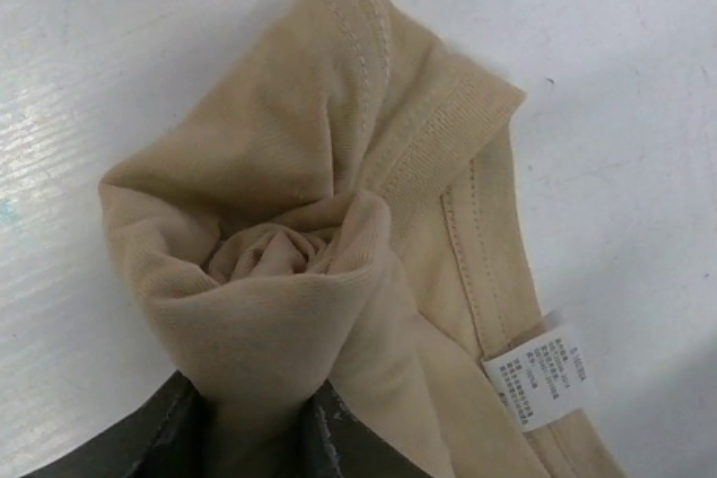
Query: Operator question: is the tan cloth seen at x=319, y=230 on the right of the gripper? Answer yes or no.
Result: yes
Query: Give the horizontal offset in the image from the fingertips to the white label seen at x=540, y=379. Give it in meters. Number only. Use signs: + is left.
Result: -0.093
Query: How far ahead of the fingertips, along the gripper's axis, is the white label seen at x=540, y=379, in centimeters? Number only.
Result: 3.2
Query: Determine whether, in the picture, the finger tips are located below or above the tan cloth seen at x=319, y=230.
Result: below
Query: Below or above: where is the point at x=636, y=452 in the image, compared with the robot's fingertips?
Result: below
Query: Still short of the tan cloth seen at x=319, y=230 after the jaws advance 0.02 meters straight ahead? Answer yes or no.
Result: yes
